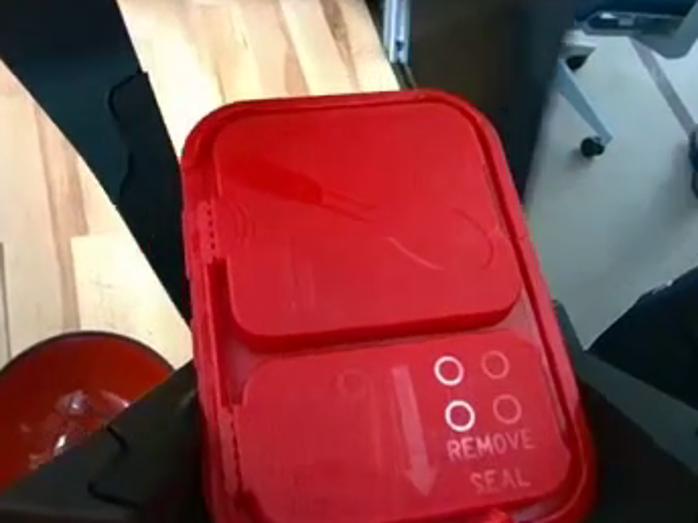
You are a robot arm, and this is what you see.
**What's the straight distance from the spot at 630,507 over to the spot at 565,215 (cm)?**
around 190.6 cm

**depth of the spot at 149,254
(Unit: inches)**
around 3.9 in

